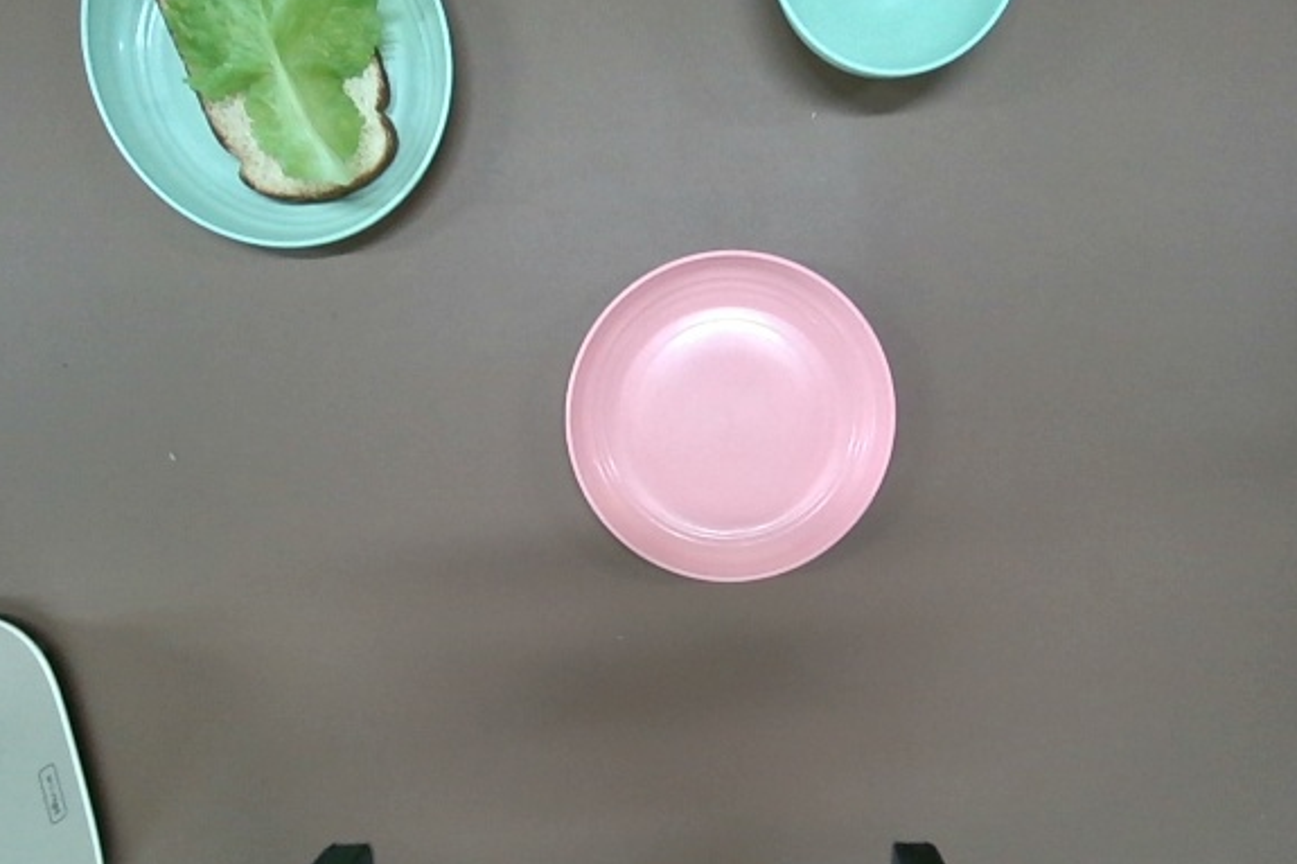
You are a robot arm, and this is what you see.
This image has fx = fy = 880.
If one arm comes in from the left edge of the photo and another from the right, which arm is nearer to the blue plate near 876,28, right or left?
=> right
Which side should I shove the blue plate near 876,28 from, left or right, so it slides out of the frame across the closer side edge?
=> left
